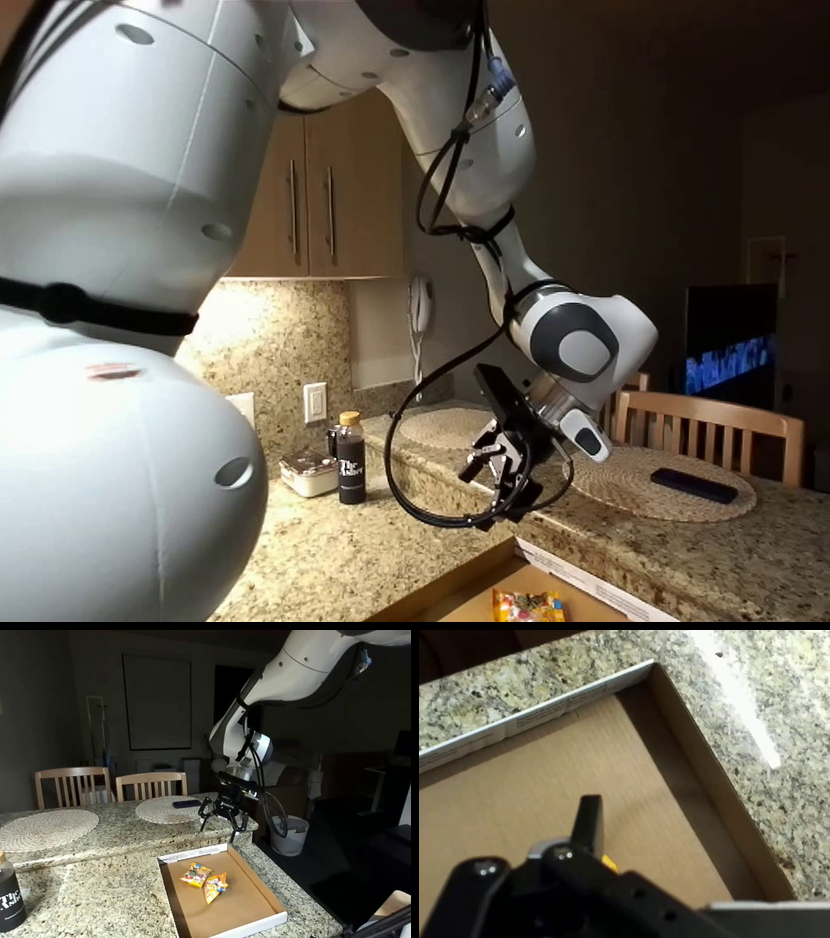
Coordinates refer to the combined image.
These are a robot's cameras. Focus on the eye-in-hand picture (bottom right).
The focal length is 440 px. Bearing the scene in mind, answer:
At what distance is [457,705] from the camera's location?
39.1 centimetres

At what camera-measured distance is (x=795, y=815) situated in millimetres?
448

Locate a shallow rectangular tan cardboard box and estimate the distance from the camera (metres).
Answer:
(496, 808), 0.379 metres

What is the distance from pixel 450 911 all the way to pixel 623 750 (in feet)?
1.099

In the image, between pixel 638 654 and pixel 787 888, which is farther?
pixel 638 654

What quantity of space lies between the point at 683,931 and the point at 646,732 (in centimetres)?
36.0

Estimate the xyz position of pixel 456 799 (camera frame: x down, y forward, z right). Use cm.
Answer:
(1.2, 37.2, -14.1)

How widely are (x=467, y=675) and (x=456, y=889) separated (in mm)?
339

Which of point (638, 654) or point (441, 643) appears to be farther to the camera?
point (441, 643)

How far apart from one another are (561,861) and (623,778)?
30.5 centimetres

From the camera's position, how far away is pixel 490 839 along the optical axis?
372 mm

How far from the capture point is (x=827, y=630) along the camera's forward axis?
51.5 centimetres

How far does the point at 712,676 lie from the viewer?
46.0cm

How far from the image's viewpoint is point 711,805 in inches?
16.99

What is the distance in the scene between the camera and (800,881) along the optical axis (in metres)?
0.432

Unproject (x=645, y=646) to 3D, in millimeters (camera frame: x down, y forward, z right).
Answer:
(-144, 449, 22)

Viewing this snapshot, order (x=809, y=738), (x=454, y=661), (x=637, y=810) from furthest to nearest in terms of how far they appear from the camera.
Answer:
(x=454, y=661), (x=809, y=738), (x=637, y=810)

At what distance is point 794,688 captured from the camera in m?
0.482
